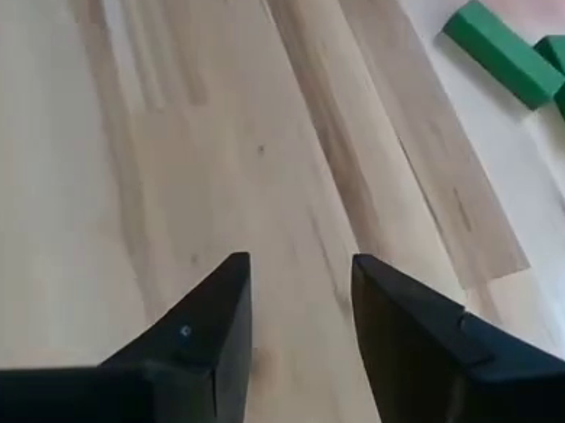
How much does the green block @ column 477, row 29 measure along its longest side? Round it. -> Approximately 0.07 meters.
